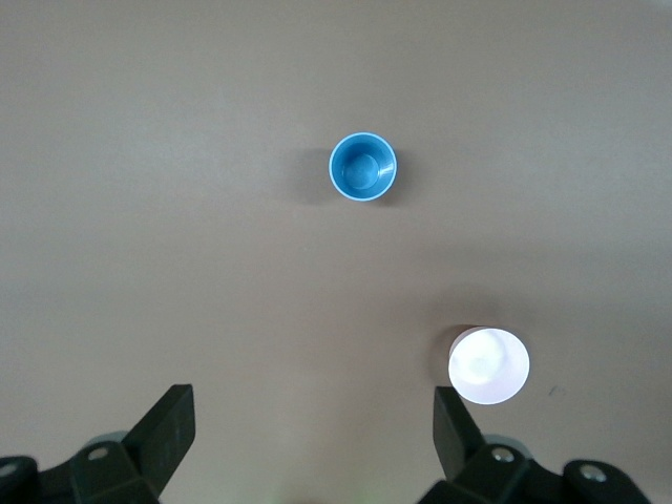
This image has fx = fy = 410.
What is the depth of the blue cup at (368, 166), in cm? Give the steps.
True size ≈ 8.7 cm
Endpoints: (330, 166), (396, 166)
Size in the image = 396 − 330 = 66 px
Distance from the camera = focal length × true size ÷ size in the image = 410 × 8.7 ÷ 66 = 54.0 cm
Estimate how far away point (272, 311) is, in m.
0.640
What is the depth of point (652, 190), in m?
0.599
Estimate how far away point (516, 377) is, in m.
0.620
